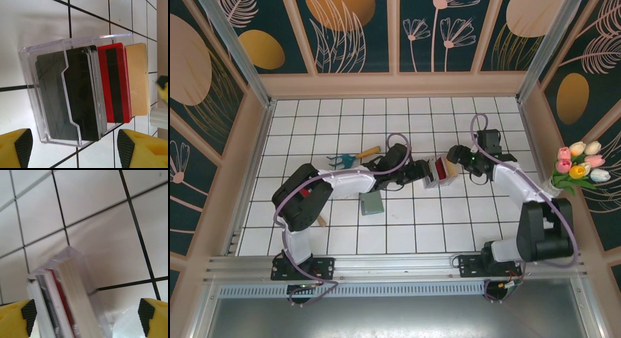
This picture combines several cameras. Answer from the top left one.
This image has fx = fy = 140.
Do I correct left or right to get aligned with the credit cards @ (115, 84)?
Right.

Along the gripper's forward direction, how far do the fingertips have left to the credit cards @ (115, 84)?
Around 7.2 cm.

